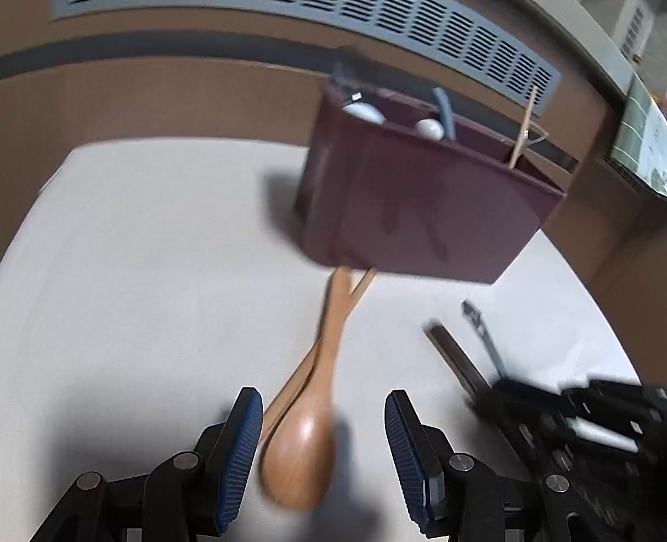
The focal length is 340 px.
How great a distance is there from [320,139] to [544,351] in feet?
0.768

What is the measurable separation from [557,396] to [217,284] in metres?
0.205

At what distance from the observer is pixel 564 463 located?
10.4 centimetres

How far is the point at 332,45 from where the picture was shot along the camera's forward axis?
28.1 cm

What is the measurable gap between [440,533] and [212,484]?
5.7 cm

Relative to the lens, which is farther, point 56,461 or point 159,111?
point 159,111

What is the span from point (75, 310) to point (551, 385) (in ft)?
1.053

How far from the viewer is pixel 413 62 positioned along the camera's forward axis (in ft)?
1.014

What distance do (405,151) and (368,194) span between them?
0.108 feet

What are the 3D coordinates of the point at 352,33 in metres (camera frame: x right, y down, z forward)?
(0.021, -0.238, 0.276)

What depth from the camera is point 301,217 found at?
0.827 ft

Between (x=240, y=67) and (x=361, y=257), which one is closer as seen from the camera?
(x=361, y=257)

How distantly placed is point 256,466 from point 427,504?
0.085m

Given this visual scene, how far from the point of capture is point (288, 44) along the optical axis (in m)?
0.273

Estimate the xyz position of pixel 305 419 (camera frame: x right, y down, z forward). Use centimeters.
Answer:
(-1.2, 6.5, 13.8)

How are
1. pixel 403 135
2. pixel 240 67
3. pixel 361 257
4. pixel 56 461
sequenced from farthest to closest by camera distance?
pixel 240 67
pixel 361 257
pixel 403 135
pixel 56 461

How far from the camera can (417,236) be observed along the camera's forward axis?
0.711 feet

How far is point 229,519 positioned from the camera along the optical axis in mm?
64

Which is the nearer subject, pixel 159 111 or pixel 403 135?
pixel 403 135

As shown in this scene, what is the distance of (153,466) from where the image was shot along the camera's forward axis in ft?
0.350

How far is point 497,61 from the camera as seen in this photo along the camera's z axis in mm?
315

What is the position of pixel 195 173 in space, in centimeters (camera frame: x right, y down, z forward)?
(-11.7, -8.6, 26.5)

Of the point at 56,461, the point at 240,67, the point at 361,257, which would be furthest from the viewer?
the point at 240,67
